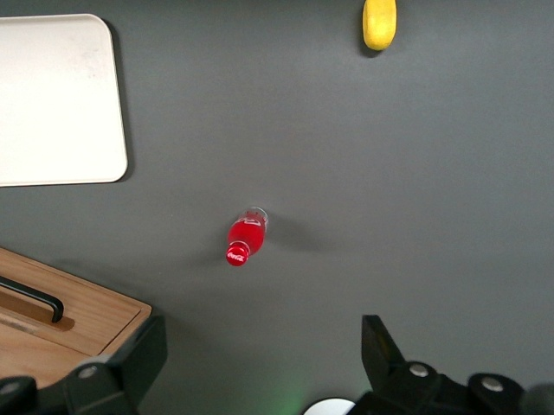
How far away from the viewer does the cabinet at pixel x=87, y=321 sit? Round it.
0.53 m.
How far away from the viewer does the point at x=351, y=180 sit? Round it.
0.58 m.
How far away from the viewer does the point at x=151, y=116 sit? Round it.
0.57 m.
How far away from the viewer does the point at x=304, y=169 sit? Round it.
0.58 m.
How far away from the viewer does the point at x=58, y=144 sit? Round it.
0.58 m.
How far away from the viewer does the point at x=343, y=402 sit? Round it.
0.66 m.
